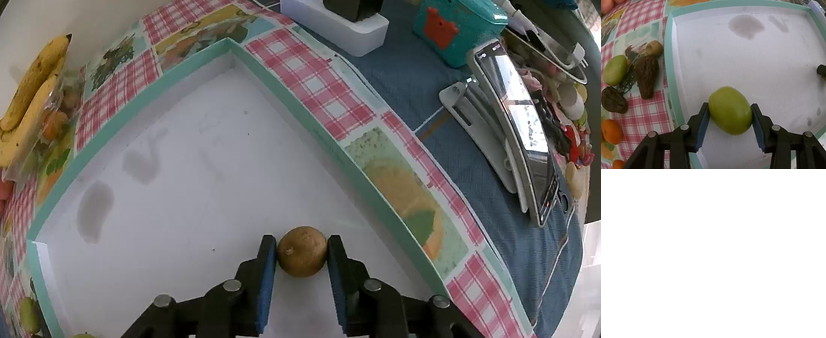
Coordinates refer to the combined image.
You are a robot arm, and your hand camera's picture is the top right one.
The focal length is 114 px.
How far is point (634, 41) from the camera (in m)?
0.139
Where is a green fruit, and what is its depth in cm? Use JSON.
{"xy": [730, 110], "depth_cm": 9.0}
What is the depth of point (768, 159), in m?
0.118
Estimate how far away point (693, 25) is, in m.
0.154
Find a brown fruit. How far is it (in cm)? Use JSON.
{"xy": [654, 48], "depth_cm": 12.2}
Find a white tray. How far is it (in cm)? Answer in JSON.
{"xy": [764, 60], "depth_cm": 15.3}
